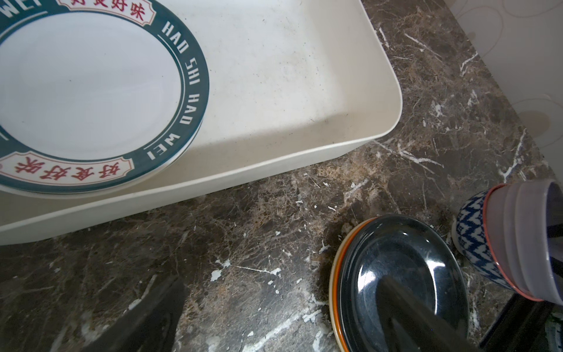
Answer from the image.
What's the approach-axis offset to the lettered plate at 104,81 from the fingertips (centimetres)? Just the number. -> 12.6
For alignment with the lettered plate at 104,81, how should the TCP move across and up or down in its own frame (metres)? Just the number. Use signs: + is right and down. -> -0.147, -0.080
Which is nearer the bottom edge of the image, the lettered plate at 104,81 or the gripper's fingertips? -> the gripper's fingertips
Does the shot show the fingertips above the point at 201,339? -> yes
